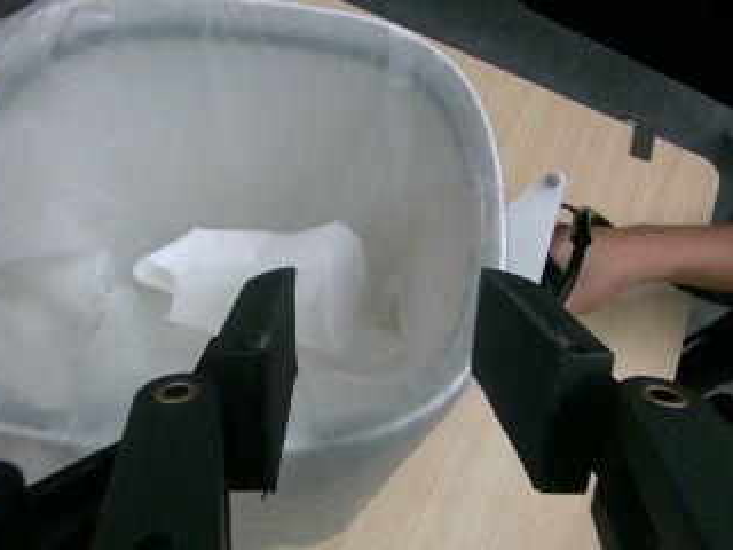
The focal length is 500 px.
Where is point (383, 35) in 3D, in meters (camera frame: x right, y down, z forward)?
(0.007, -0.101, 0.210)

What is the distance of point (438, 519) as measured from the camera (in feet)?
1.170

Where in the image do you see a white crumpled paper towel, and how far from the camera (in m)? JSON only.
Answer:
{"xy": [326, 280], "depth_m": 0.266}

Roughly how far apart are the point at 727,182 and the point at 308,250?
151.7 cm

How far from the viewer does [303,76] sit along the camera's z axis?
0.229m

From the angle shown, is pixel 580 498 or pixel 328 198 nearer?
pixel 328 198

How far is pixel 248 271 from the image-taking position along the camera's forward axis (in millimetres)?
264

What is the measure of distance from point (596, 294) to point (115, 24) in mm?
322

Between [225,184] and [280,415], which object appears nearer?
[280,415]

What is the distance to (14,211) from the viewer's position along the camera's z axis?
18.3cm

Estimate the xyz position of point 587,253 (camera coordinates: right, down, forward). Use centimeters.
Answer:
(15.0, -1.5, 34.5)

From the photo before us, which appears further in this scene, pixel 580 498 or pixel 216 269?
pixel 580 498

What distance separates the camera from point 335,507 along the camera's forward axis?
17.0 centimetres

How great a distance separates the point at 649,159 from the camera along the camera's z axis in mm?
513

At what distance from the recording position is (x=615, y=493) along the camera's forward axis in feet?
0.234

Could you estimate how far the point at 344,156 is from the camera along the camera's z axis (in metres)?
0.257

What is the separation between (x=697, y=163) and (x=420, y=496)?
432 millimetres

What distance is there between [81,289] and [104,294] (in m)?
0.015
